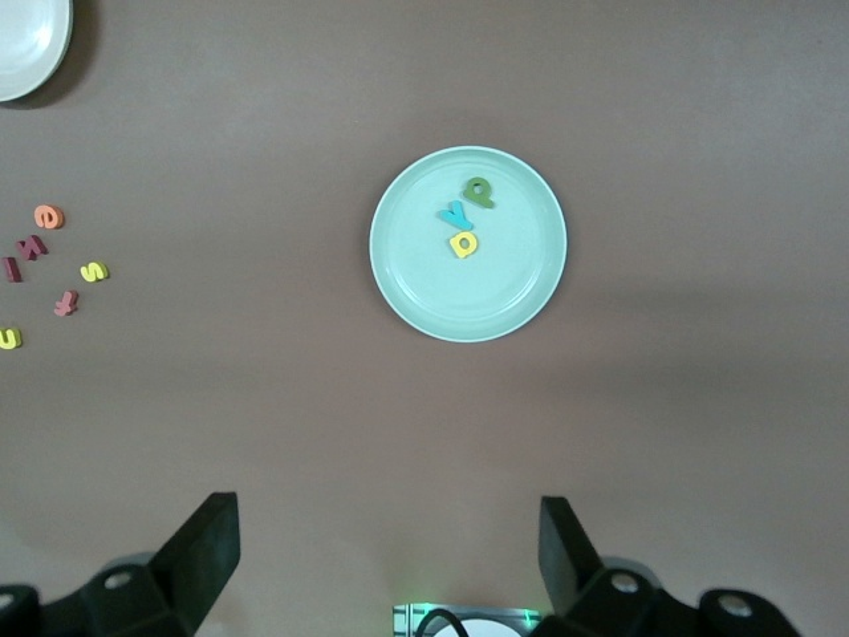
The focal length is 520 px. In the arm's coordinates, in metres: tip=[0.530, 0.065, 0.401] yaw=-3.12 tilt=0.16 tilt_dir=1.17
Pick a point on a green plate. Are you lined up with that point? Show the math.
Green plate: at (518, 284)
Where the gripper would land: (437, 280)
Offset right in the picture: about 0.086 m
Offset up in the picture: about -0.004 m
Picture right, in the arm's axes = (cos(yaw), sin(yaw)) = (cos(-3.12), sin(-3.12)) = (-1.000, -0.022)
Picture up, in the arm's axes = (-sin(yaw), cos(yaw)) = (0.022, -1.000)
Move = offset right * picture right + offset up * picture up = 0.086 * (-1.000, -0.022) + (-0.004) * (0.022, -1.000) = (-0.086, 0.002) m
Goal = tip + move = (0.530, 0.065) + (-0.086, 0.002) = (0.444, 0.067) m
Distance to move = sqrt((-0.086)^2 + 0.002^2) = 0.086 m
Lined up (within 0.02 m)? 0.086 >= 0.02, so no
